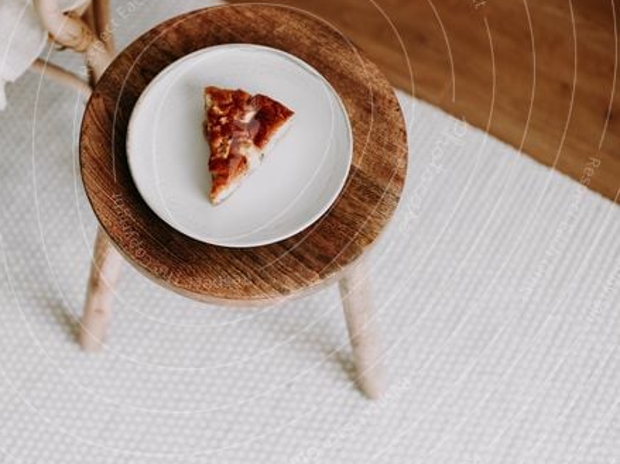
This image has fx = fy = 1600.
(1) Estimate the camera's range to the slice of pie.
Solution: About 1.5 meters
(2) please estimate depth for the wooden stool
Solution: About 1.5 meters
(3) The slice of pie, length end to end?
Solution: About 0.1 meters
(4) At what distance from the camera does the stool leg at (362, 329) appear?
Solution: About 1.6 meters
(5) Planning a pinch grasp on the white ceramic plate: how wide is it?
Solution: About 0.2 meters
